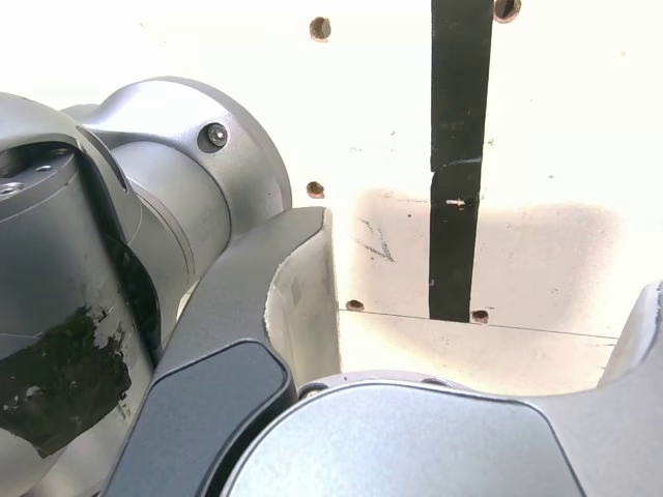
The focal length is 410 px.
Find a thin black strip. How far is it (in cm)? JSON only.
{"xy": [461, 21], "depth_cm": 13.7}
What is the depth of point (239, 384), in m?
0.066
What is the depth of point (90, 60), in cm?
18.1
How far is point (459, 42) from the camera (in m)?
0.140
